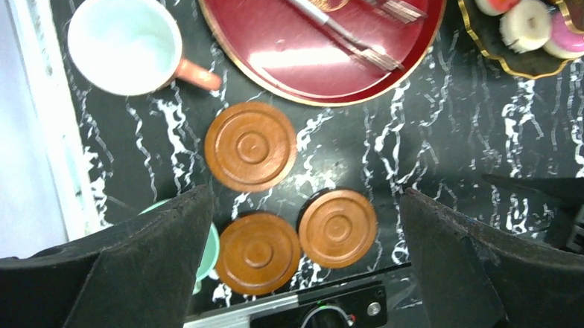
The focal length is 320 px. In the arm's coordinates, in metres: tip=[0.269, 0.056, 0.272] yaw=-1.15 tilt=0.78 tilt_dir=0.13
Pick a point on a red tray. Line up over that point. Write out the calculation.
Red tray: pixel (277, 45)
Spot straight below the gripper: (251, 139)
Error right in the image ≈ 0.033 m
Error up in the image ≈ 0.111 m
Image right, in the arm's axes = (cos(yaw), sin(yaw)) = (cos(-1.15), sin(-1.15)) = (0.408, -0.913)
Image up, in the arm's axes = (-sin(yaw), cos(yaw)) = (0.913, 0.408)
Move = error right * image right + error up * image up = 0.033 * (0.408, -0.913) + 0.111 * (0.913, 0.408) = (0.115, 0.015) m
Target = tip + move = (0.269, 0.056) + (0.115, 0.015) = (0.384, 0.071) m
Length of the move = sqrt(0.115^2 + 0.015^2) = 0.116 m
Already lined up (within 0.02 m)? 0.116 >= 0.02, so no
